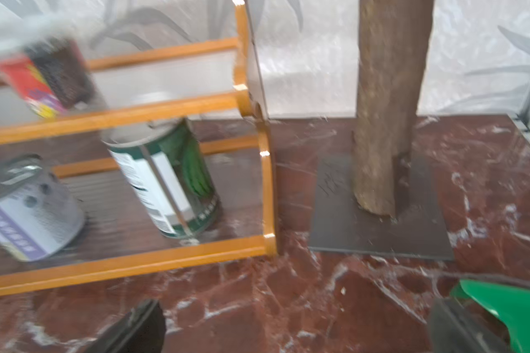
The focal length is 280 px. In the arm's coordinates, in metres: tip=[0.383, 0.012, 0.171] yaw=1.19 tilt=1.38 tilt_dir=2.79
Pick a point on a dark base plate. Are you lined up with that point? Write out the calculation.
Dark base plate: at (380, 231)
Spot straight below the gripper: below the image
Gap right in the image ≈ 0.070 m
Gap up in the image ≈ 0.146 m
Image right, in the arm's axes = (cos(yaw), sin(yaw)) = (cos(1.19), sin(1.19)) = (0.372, 0.928)
Image up, in the arm's axes = (-sin(yaw), cos(yaw)) = (-0.928, 0.372)
Move = gap right × image right + gap up × image up = 0.070 × (0.372, 0.928) + 0.146 × (-0.928, 0.372) = (-0.109, 0.119) m
Goal = tip + move = (0.383, 0.012) + (-0.109, 0.119) = (0.274, 0.131) m
Distance to move = √((-0.109)² + 0.119²) = 0.161 m
Lined up (within 0.02 m)? 0.161 ≥ 0.02, so no
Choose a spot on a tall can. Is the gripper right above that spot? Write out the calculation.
Tall can: at (167, 180)
Spot straight below the gripper: below the image
Gap right in the image ≈ -0.131 m
Gap up in the image ≈ 0.147 m
Image right, in the arm's axes = (cos(yaw), sin(yaw)) = (cos(1.19), sin(1.19)) = (0.372, 0.928)
Image up, in the arm's axes = (-sin(yaw), cos(yaw)) = (-0.928, 0.372)
Move = gap right × image right + gap up × image up = -0.131 × (0.372, 0.928) + 0.147 × (-0.928, 0.372) = (-0.185, -0.067) m
Goal = tip + move = (0.383, 0.012) + (-0.185, -0.067) = (0.198, -0.055) m
Distance to move = √((-0.185)² + (-0.067)²) = 0.197 m
Lined up (within 0.02 m)? 0.197 ≥ 0.02, so no
